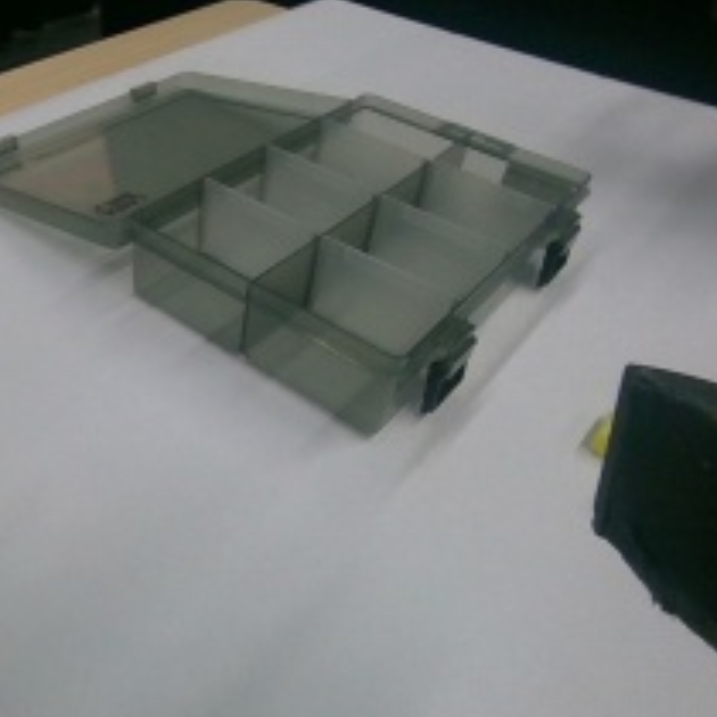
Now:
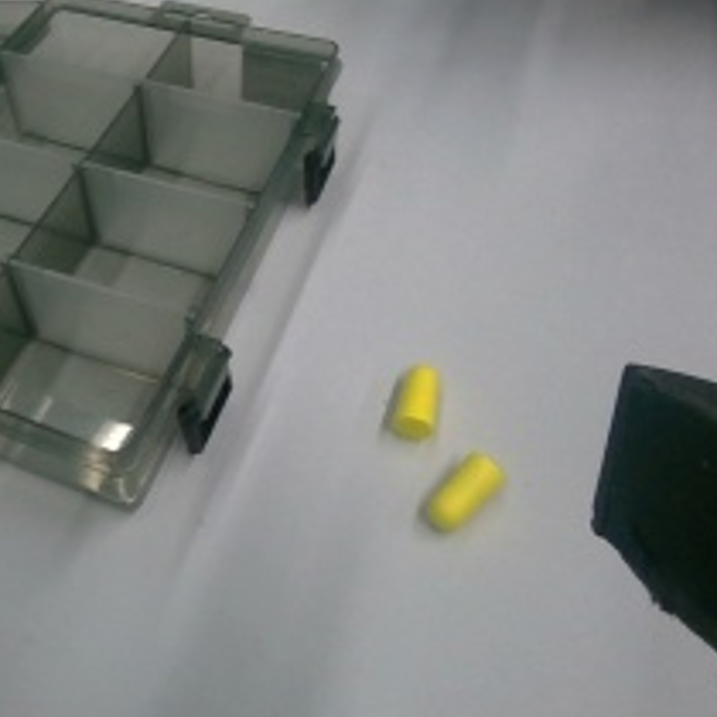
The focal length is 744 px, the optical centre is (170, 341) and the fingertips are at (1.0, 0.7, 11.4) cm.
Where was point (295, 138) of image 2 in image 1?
[547, 224]
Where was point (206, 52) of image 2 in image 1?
[477, 161]
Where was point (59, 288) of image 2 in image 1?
[353, 263]
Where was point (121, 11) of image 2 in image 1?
[415, 119]
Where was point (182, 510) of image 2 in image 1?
[406, 450]
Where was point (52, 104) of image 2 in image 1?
[349, 164]
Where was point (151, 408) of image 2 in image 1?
[418, 348]
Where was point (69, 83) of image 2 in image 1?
[372, 149]
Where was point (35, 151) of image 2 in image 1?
[346, 180]
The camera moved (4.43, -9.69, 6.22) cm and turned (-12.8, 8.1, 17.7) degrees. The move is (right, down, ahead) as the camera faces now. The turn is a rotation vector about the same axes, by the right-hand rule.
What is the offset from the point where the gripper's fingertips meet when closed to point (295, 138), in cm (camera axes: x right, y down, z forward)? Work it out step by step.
In image 1: (547, 224)
Lens distortion: small
With the camera's turn undone = (547, 224) rotated by (12.8, -8.1, -17.7) degrees = (368, -40)
Disparity in y = -40 - 138 = -178 px
Pixels from centre = -40 - 341 = -381 px
Depth = (focal length · move down - pixels from centre · move ahead) / disparity = (744 · (-9.69) - (-381) · 6.22) / (-178) = (-7209.36 - (-2369.82)) / (-178) = -4839.54 / (-178) = 27.2 cm
Right of the camera = (x - centre x) · depth / focal length = (295 - 170) · 27.2 / 744 = 4.6 cm
Down from the camera = (y - centre y) · depth / focal length = (138 - 341) · 27.2 / 744 = -7.4 cm
From the fingertips = (right, down, depth) - fingertips = (4.6, -7.4, 27.2) - (1.0, 0.7, 11.4) = (3.6, -8.1, 15.8) cm
Between the fingers? no
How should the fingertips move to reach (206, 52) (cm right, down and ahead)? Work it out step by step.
In image 1: (477, 161)
Lens distortion: small
With the camera's turn undone = (477, 161) rotated by (12.8, -8.1, -17.7) degrees = (286, -90)
Disparity in y = -90 - 52 = -142 px
Pixels from centre = -90 - 341 = -431 px
Depth = (focal length · move down - pixels from centre · move ahead) / disparity = (744 · (-9.69) - (-431) · 6.22) / (-142) = (-7209.36 - (-2680.82)) / (-142) = -4528.54 / (-142) = 31.9 cm
Right of the camera = (x - centre x) · depth / focal length = (206 - 170) · 31.9 / 744 = 1.5 cm
Down from the camera = (y - centre y) · depth / focal length = (52 - 341) · 31.9 / 744 = -12.4 cm
From the fingertips = (right, down, depth) - fingertips = (1.5, -12.4, 31.9) - (1.0, 0.7, 11.4) = (0.5, -13.1, 20.5) cm
Between the fingers? no
